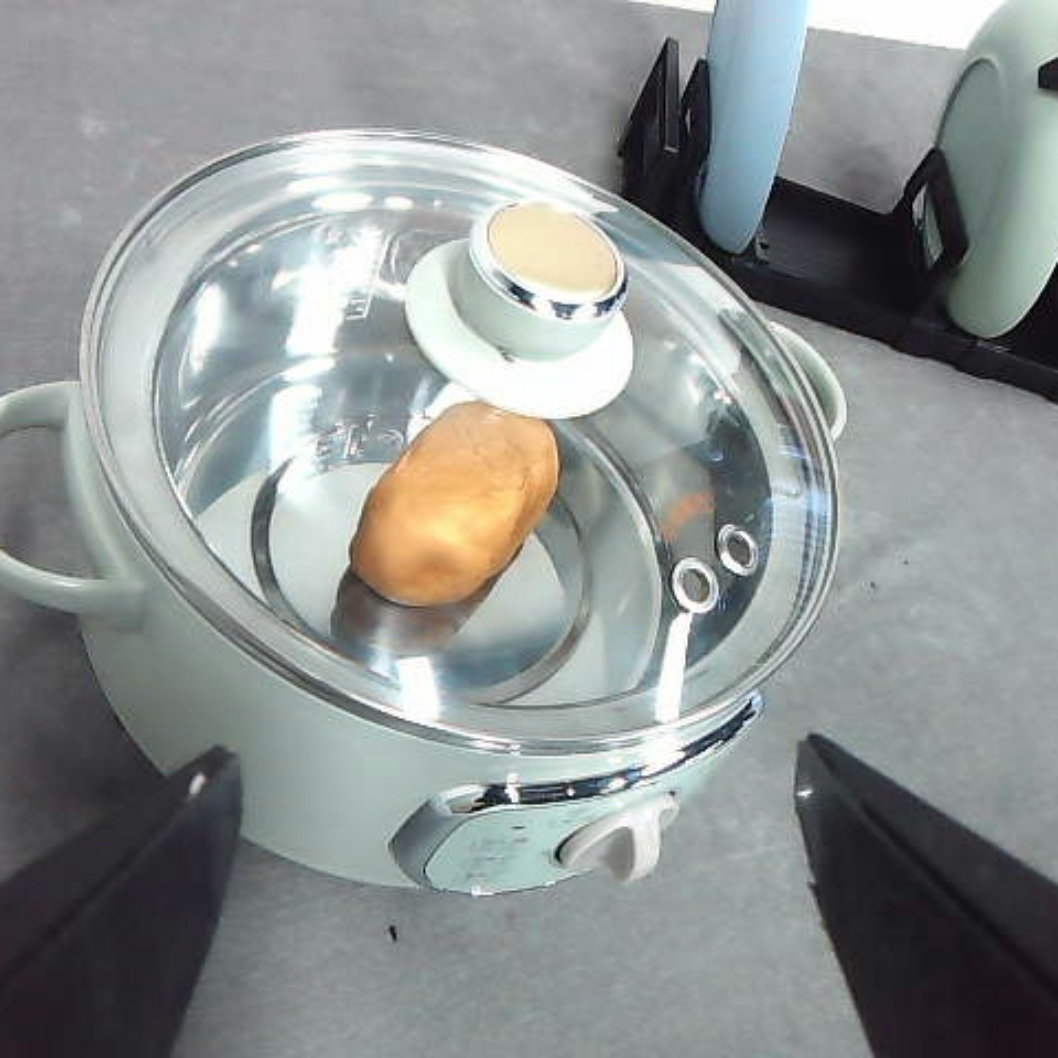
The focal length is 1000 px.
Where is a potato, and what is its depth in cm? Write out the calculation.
Pixel: (463, 497)
Opposite edges: (397, 459), (517, 549)
Apparent span = sqrt((517 - 397)^2 + (549 - 459)^2) = 150 px
Actual span ≈ 5.2 cm
Distance = focal length * actual span / apparent span = 1000 * 5.2 / 150 = 34.7 cm
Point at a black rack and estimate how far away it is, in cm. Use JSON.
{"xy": [836, 263], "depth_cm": 66.9}
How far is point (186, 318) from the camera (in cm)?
32.4
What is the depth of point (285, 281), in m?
0.361
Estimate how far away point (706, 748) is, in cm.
27.8
